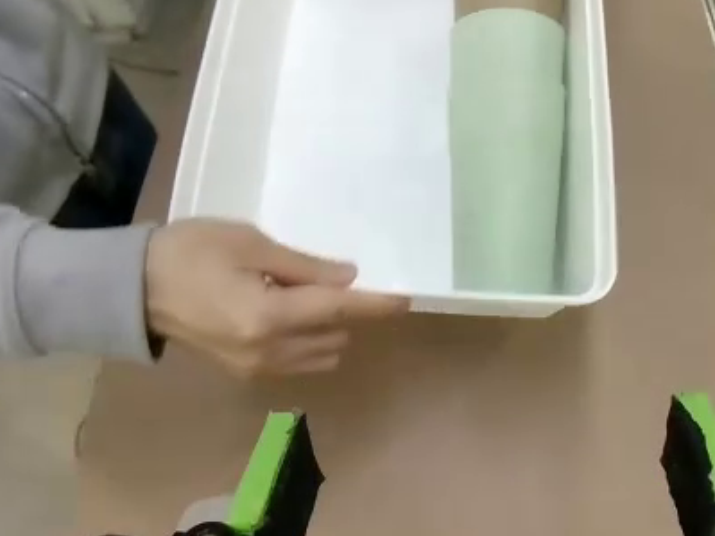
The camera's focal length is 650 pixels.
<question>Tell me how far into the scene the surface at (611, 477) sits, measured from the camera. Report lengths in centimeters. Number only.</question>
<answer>45.1</answer>
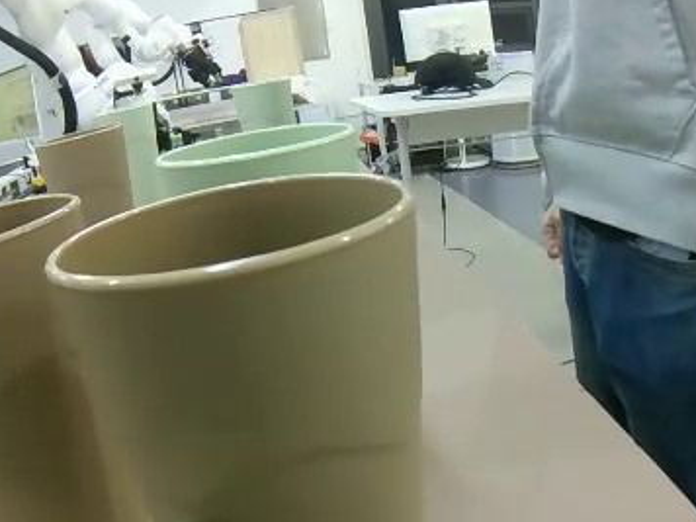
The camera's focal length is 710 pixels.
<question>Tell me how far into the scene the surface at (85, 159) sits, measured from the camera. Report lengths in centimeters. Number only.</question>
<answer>60.1</answer>
